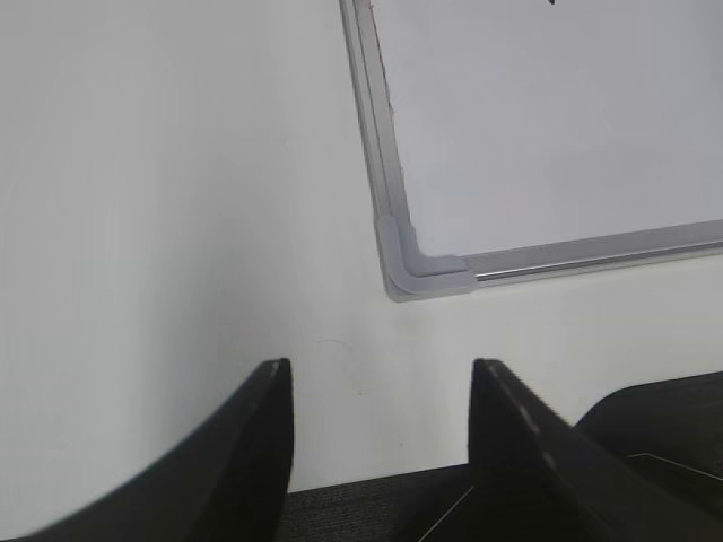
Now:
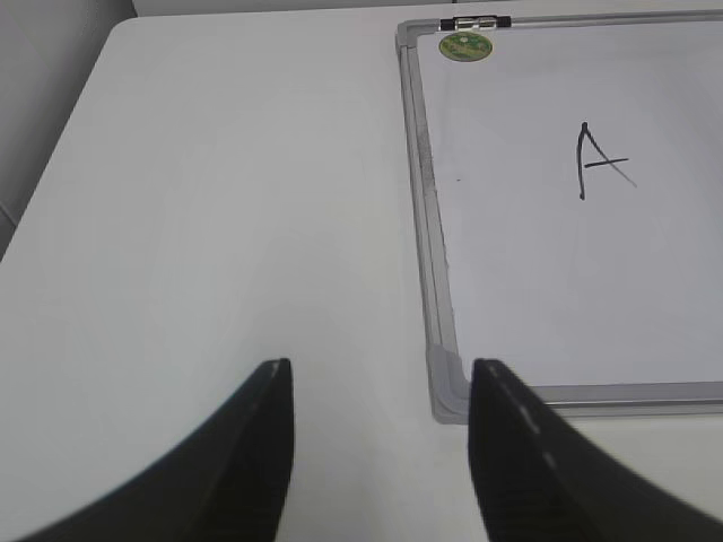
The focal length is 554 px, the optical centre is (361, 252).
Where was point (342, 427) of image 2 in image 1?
[287, 319]
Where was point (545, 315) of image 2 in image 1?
[507, 163]
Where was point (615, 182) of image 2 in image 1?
out of view
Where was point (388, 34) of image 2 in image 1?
out of view
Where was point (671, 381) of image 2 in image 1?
[643, 227]
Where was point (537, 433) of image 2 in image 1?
on the gripper
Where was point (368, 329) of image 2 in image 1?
[304, 201]
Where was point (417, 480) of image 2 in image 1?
[374, 367]
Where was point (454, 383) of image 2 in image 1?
[408, 259]
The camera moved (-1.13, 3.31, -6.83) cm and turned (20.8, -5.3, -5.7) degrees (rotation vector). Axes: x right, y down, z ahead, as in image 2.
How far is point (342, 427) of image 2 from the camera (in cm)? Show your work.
Match in image 1: (287, 319)
Lens distortion: small
Corrected for the turn = (287, 319) rotated by (-20.8, 5.3, 5.7) degrees = (316, 534)
Parallax in y = 534 - 427 = 107 px
Pixels from centre = 534 - 252 = 282 px
Depth = (focal length * move down - pixels from centre * move ahead) / parallax = (554 * 3.31 - 282 * (-6.83)) / 107 = (1833.74 - (-1926.06)) / 107 = 3759.8 / 107 = 35.1 cm
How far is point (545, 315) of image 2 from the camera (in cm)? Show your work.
Match in image 1: (507, 163)
Lens distortion: small
Corrected for the turn = (507, 163) rotated by (-20.8, 5.3, 5.7) degrees = (564, 385)
Parallax in y = 385 - 315 = 70 px
Pixels from centre = 385 - 252 = 133 px
Depth = (focal length * move down - pixels from centre * move ahead) / parallax = (554 * 3.31 - 133 * (-6.83)) / 70 = (1833.74 - (-908.39)) / 70 = 2742.13 / 70 = 39.2 cm
